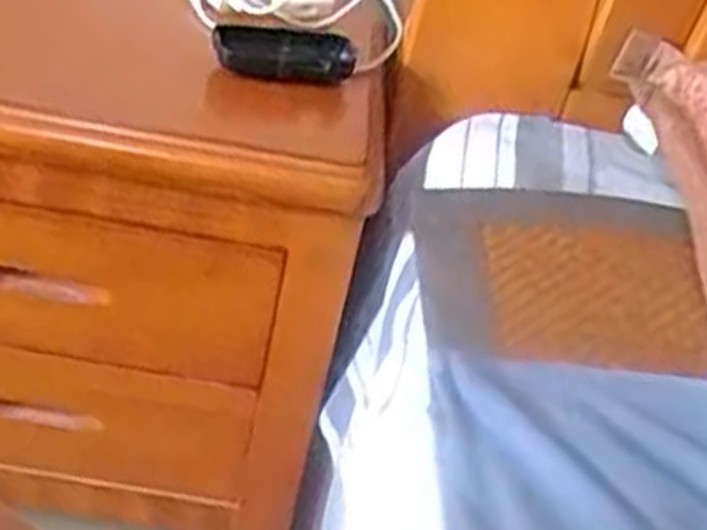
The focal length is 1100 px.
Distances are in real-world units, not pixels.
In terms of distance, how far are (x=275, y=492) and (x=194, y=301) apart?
0.760 feet

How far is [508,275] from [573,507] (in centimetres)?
22.0

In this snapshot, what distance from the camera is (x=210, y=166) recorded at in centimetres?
79.0

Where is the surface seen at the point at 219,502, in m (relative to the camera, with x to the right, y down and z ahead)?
(-0.125, 0.222, 1.008)

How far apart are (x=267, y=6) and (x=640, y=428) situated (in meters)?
0.54

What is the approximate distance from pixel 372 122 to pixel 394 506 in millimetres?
312

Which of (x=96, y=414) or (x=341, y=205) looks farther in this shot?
(x=96, y=414)

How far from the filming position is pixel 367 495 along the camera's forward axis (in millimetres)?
865

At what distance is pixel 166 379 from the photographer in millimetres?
919

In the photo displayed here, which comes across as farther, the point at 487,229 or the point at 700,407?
the point at 487,229

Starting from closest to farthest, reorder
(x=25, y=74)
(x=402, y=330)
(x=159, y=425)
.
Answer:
(x=402, y=330) < (x=159, y=425) < (x=25, y=74)

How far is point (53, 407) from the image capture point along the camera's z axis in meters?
0.93

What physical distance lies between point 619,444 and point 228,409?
44.5cm

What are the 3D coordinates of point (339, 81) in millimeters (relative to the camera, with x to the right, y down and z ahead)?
(-12, -149, 910)

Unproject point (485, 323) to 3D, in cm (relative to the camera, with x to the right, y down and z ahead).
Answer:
(8.4, 3.8, 71.0)

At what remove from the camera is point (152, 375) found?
916mm

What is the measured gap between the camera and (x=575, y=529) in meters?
0.54

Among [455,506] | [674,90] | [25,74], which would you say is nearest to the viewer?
[455,506]

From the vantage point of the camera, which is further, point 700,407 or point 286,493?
point 286,493

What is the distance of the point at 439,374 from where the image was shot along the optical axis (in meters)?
0.63

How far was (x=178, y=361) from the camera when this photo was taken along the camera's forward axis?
909 millimetres

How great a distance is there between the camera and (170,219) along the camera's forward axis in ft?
2.72

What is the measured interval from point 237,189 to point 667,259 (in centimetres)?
30.1
